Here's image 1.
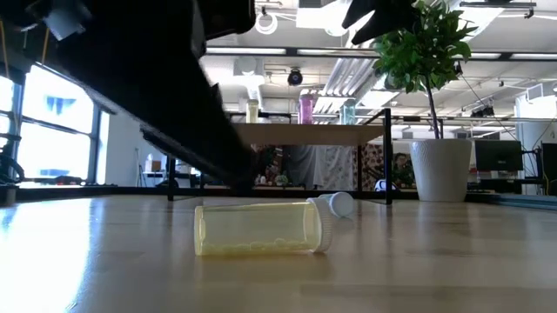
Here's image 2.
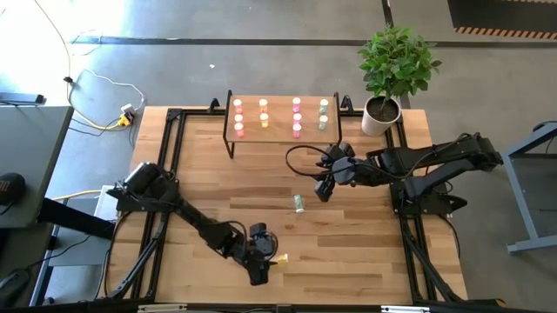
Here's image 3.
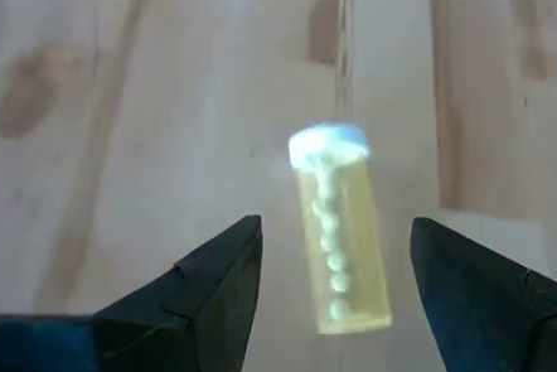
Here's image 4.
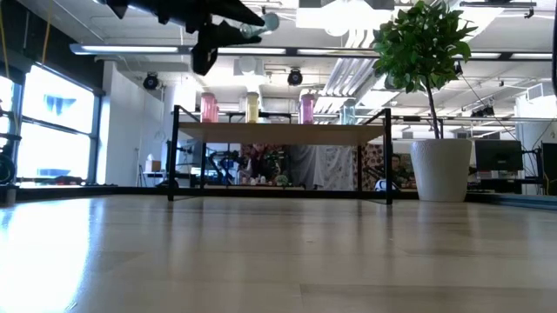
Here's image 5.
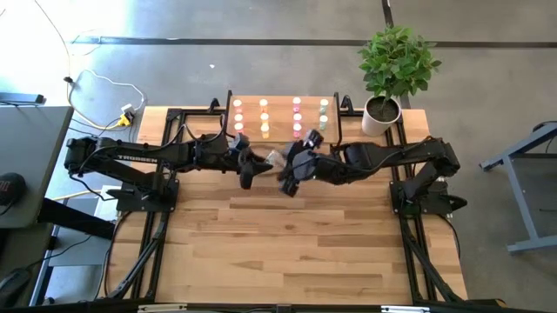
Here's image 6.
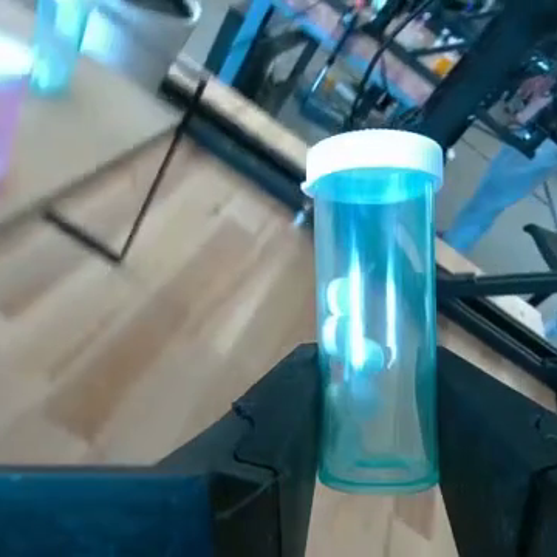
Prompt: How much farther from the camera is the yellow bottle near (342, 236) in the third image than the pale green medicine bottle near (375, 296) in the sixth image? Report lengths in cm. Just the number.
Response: 5.0

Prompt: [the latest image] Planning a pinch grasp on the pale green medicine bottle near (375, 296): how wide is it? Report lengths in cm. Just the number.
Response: 2.3

